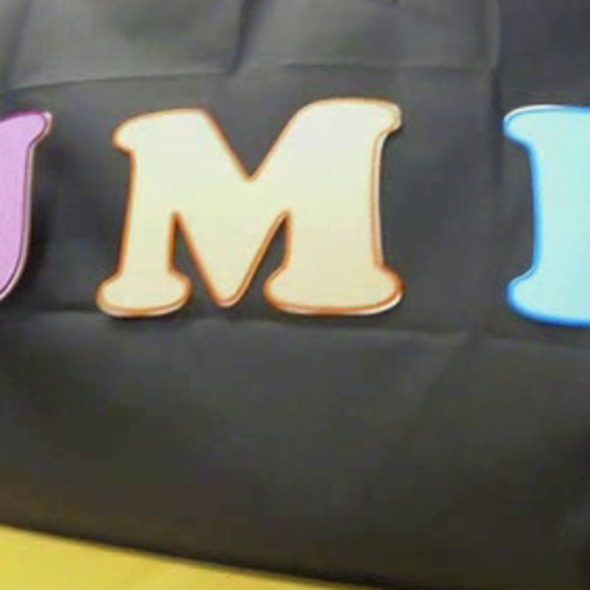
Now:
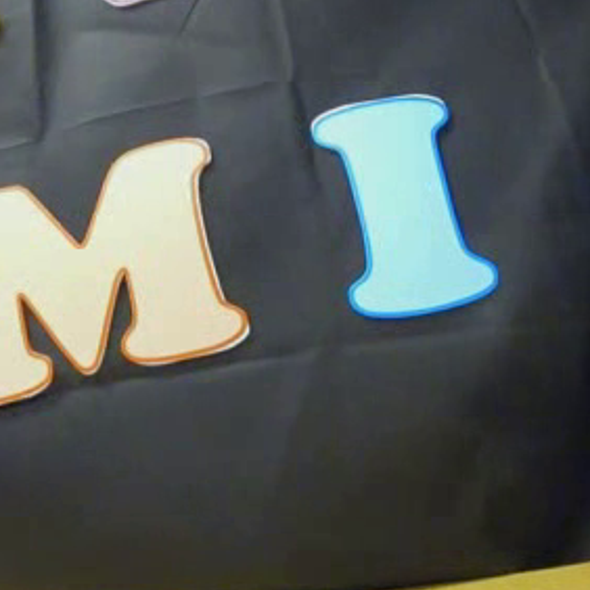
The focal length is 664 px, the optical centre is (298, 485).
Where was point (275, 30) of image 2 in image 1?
[486, 20]
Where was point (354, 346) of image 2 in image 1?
[500, 340]
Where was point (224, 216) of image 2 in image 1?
[400, 184]
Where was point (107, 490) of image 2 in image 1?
[210, 430]
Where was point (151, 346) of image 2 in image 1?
[296, 292]
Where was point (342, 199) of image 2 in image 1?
[521, 194]
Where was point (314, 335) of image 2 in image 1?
[463, 320]
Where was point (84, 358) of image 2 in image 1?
[224, 289]
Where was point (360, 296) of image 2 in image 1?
[520, 291]
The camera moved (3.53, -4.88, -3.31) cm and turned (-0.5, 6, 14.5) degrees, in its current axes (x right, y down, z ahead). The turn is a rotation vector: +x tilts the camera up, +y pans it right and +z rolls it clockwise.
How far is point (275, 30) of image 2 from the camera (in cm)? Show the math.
In image 1: (486, 20)
Lens distortion: too large to triangulate
Depth by eye ≈ 66.3 cm
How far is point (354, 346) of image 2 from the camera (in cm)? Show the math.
In image 1: (500, 340)
Lens distortion: too large to triangulate
Depth by eye ≈ 72.7 cm
